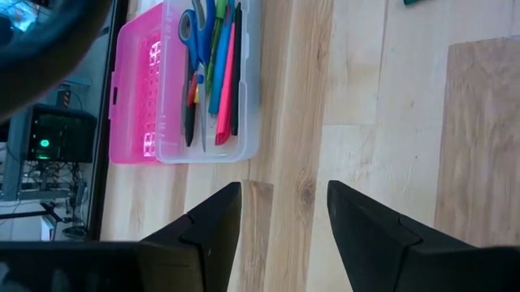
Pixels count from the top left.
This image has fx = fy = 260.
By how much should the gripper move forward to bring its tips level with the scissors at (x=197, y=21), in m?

~0.23 m

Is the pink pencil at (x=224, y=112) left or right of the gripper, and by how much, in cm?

5 cm left

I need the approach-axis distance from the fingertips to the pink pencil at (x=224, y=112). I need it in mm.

~181 mm

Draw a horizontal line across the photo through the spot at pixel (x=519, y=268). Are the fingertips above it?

yes

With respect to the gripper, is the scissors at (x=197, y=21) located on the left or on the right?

left

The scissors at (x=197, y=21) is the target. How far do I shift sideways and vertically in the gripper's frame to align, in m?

0.08 m left, 0.09 m up

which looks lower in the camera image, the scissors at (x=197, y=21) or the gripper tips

the gripper tips

